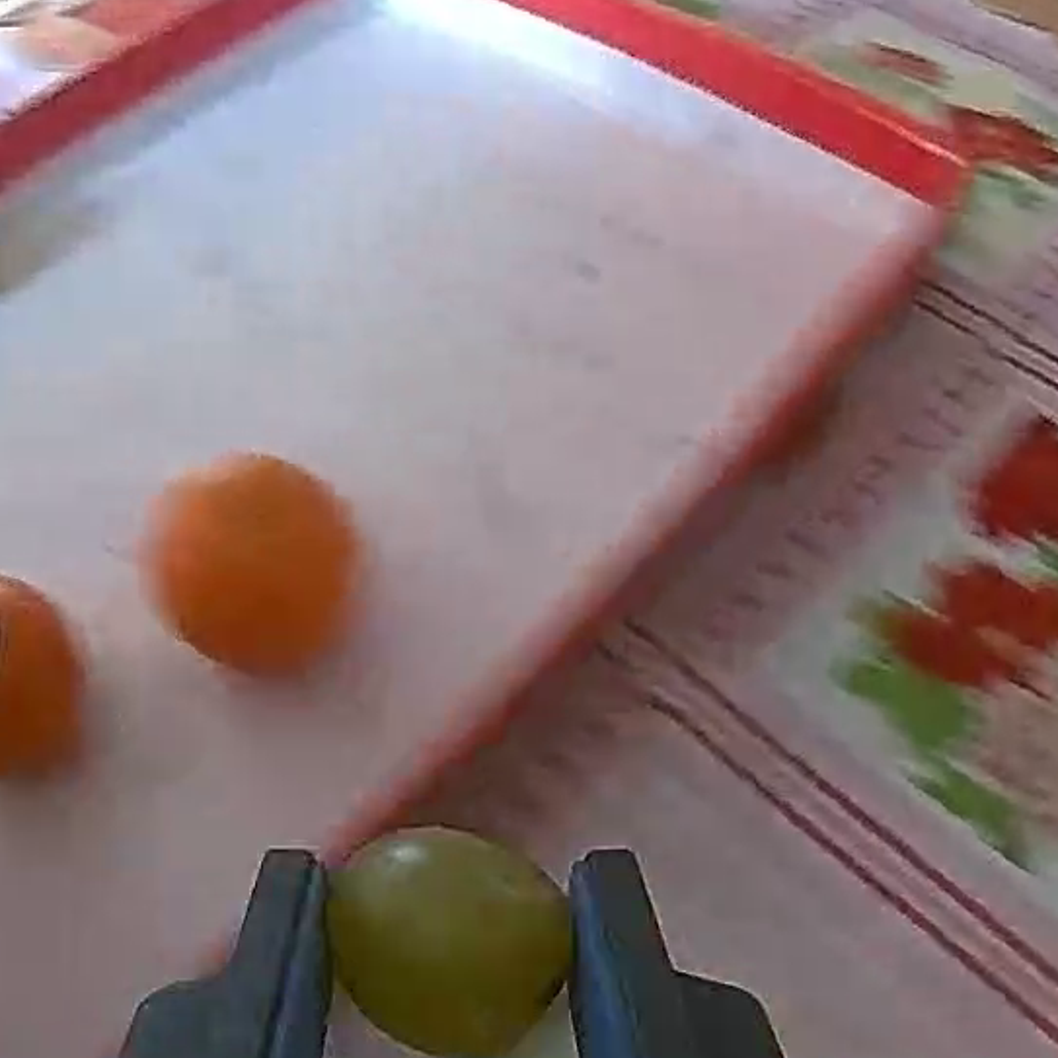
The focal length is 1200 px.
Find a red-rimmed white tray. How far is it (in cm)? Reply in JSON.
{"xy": [493, 242], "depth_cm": 27.3}
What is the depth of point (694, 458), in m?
0.231
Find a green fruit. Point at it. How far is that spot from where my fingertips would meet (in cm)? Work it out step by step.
Where the fingertips would meet: pixel (445, 908), depth ≈ 12.9 cm
Green fruit: pixel (449, 936), depth ≈ 11.1 cm
Forward = object depth - fingertip depth = 11.1 - 12.9 = -1.8 cm
Right of the fingertips ≈ 0.0 cm
Down from the fingertips ≈ -0.2 cm
Straight-line distance = √(forward² + right² + down²) = √((-1.8)² + 0.0² + (-0.2)²) = 1.8 cm
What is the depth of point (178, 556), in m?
0.193
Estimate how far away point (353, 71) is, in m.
0.323
